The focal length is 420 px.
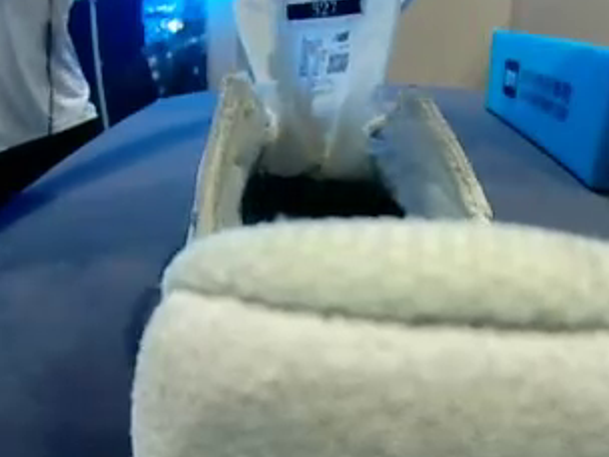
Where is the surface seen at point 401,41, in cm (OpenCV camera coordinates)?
(37.9, -81.1, 164.2)

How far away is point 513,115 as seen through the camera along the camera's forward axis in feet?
1.731

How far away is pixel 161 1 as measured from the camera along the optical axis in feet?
6.016

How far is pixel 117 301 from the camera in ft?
0.745

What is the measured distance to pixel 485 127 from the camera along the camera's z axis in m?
0.537

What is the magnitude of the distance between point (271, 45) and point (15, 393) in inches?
7.93

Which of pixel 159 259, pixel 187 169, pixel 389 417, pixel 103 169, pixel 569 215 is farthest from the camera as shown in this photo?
pixel 103 169

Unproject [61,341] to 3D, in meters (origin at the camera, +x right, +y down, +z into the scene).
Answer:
(-0.136, 0.055, 0.199)

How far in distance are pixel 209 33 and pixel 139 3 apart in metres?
0.408

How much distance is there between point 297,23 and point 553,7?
6.786 feet

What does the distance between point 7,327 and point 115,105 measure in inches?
72.65

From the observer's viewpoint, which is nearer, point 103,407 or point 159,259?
point 103,407

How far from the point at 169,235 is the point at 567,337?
0.286 meters

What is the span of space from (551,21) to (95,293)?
2.135 metres

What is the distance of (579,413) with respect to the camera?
32 mm

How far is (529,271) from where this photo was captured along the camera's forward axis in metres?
0.037

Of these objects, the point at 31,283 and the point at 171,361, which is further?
the point at 31,283

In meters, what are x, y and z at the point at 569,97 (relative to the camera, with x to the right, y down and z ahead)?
(0.273, -0.154, 0.373)

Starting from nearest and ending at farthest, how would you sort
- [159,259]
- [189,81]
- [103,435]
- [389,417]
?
[389,417] → [103,435] → [159,259] → [189,81]

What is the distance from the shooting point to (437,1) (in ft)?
5.169

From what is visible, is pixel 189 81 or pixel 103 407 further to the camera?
pixel 189 81

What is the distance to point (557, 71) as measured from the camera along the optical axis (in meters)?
0.394

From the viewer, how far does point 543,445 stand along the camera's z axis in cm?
3.2
